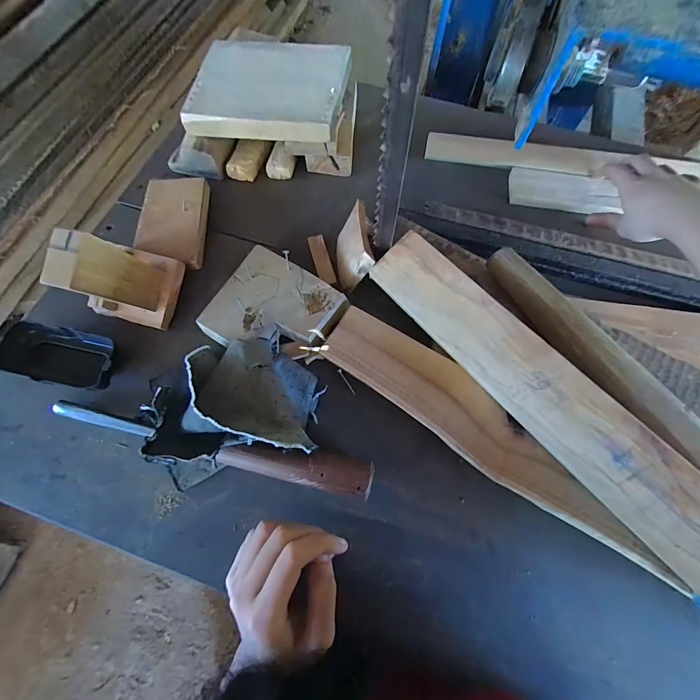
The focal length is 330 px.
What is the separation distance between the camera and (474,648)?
0.829 feet

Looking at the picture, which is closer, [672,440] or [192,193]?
[672,440]

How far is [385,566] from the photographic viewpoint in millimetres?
274

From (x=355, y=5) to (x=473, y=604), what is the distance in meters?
2.662

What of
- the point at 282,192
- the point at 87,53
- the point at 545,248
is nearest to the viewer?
the point at 545,248

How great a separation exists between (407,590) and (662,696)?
19.4 cm

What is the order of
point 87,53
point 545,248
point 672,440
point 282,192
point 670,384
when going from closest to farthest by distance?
1. point 672,440
2. point 670,384
3. point 545,248
4. point 282,192
5. point 87,53

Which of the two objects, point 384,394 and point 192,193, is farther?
point 192,193

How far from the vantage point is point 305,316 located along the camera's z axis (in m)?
0.310

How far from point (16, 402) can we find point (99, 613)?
906 millimetres

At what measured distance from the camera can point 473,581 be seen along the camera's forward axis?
269 mm

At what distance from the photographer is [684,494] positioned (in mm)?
225

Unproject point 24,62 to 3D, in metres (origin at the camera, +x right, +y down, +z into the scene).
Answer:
(-0.902, -0.795, 0.910)

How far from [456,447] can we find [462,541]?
0.079 metres

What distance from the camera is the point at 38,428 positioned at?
0.988 ft

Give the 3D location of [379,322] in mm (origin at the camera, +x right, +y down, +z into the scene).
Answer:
(29, -27, 316)

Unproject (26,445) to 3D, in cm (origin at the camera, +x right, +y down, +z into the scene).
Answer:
(-29.4, 8.6, 29.8)

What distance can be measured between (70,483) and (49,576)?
932 mm

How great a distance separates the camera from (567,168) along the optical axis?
0.428 m

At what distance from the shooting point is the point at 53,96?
95.6cm

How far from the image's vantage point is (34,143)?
0.922m

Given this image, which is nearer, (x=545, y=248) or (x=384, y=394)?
(x=384, y=394)

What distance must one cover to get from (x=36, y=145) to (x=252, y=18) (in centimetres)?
116.6
